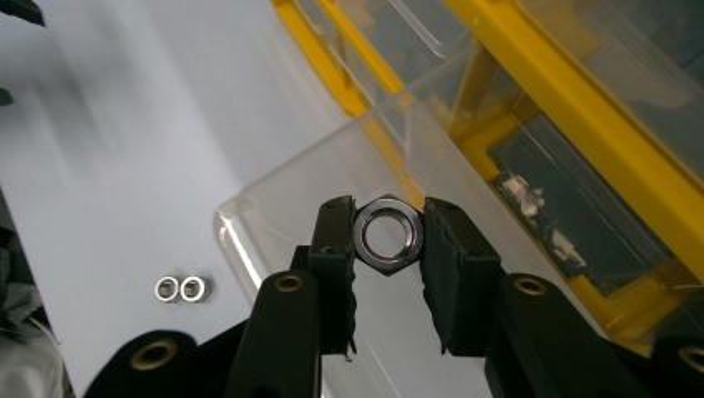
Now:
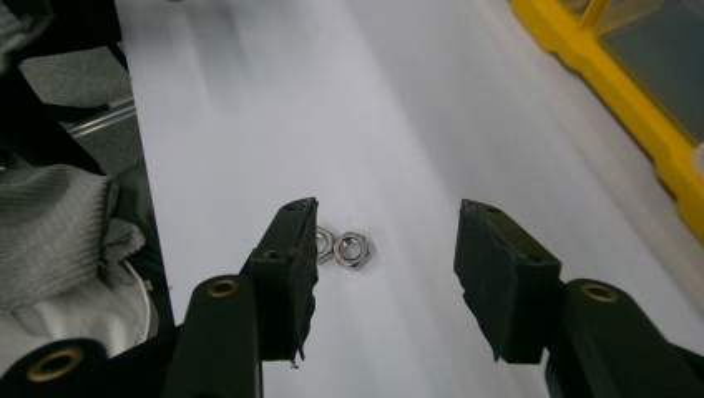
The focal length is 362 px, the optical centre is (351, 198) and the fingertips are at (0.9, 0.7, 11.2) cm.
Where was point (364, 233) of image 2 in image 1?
[205, 273]
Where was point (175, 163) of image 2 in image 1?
[48, 236]
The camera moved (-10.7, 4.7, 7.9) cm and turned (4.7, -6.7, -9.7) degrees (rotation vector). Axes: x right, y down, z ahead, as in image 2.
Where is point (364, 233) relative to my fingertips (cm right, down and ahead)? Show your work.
In image 1: (205, 273)
Lens distortion: small
Corrected for the turn = (205, 273) rotated by (-4.7, 6.7, 9.7) degrees = (237, 279)
Disparity in x = 237 - 364 = -127 px
Pixels from centre = 237 - 351 = -114 px
Depth = (focal length * move right - pixels from centre * move ahead) / disparity = (362 * (-10.7) - (-114) * 7.9) / (-127) = (-3873.4 - (-900.6)) / (-127) = -2972.8 / (-127) = 23.4 cm
Right of the camera = (x - centre x) * depth / focal length = (364 - 351) * 23.4 / 362 = 0.8 cm
Down from the camera = (y - centre y) * depth / focal length = (233 - 198) * 23.4 / 362 = 2.3 cm
Offset = (right, down, depth) - fingertips = (0.8, 2.3, 23.4) - (0.9, 0.7, 11.2) = (-0.1, 1.6, 12.2) cm
Between the fingers? no
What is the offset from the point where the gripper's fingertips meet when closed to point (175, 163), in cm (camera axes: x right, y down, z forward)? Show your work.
In image 1: (48, 236)
Lens distortion: small
Corrected for the turn = (48, 236) rotated by (-4.7, 6.7, 9.7) degrees = (108, 217)
Disparity in x = 108 - 175 = -67 px
Pixels from centre = 108 - 351 = -243 px
Depth = (focal length * move right - pixels from centre * move ahead) / disparity = (362 * (-10.7) - (-243) * 7.9) / (-67) = (-3873.4 - (-1919.7)) / (-67) = -1953.7 / (-67) = 29.2 cm
Right of the camera ≈ -14.3 cm
Down from the camera ≈ -2.9 cm
Offset = (right, down, depth) - fingertips = (-14.3, -2.9, 29.2) - (0.9, 0.7, 11.2) = (-15.2, -3.6, 18.0) cm
Between the fingers? no
